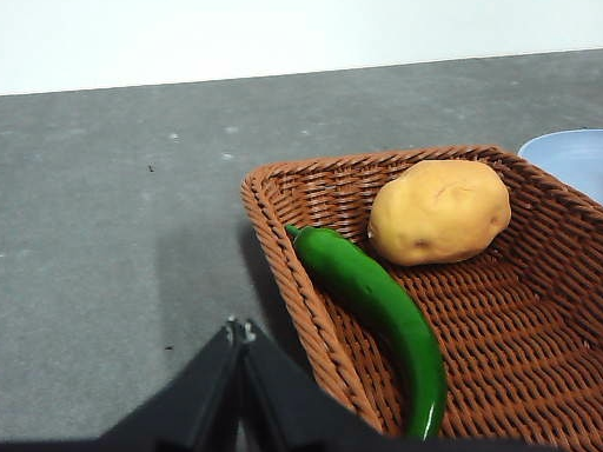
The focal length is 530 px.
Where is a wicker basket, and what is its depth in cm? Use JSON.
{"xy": [517, 313], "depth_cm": 30.4}
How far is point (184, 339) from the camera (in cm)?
30.8
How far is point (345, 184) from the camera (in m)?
0.37
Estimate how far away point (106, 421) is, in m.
0.26
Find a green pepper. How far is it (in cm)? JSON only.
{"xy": [339, 266], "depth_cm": 30.0}
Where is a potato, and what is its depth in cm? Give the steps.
Pixel: (444, 210)
Opposite edges: (369, 217), (509, 205)
Span in the image = √((509 − 369)² + (217 − 205)²) = 141 px
Real span ≈ 8.4 cm
Depth = focal length × real span / span in the image = 530 × 8.4 / 141 = 31.6 cm
